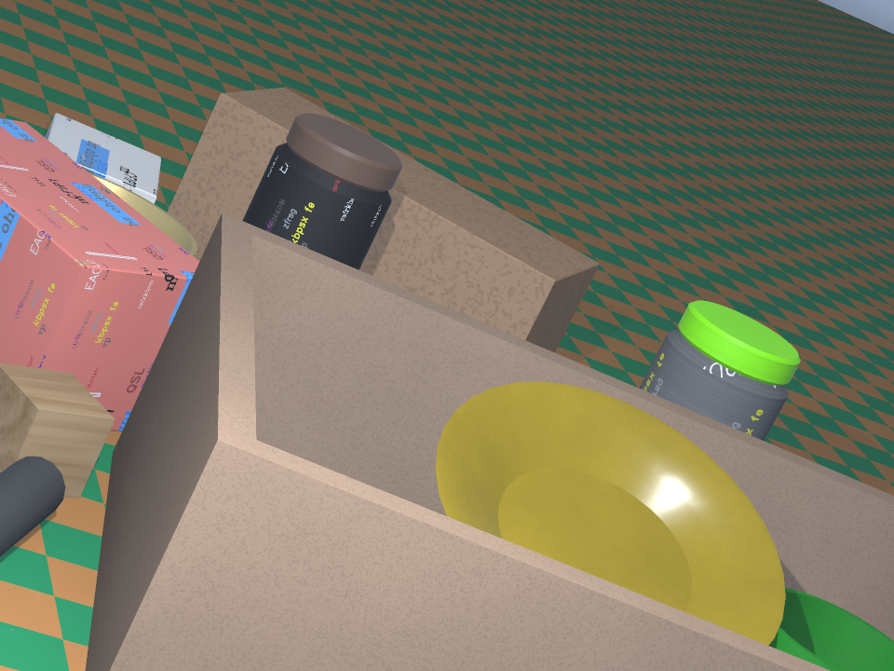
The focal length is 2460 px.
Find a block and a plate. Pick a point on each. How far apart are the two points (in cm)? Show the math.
Block: pixel (51, 422), depth ≈ 98.8 cm
Plate: pixel (612, 500), depth ≈ 96.8 cm
Difference across the image ≈ 22.6 cm
Depth difference = 98.8 - 96.8 = 2.0 cm
Total distance = √(difference across the image² + depth difference²) = √(22.6² + 2.0²) = 22.7 cm
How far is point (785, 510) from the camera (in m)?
1.10
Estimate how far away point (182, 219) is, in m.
1.37
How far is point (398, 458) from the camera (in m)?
1.08
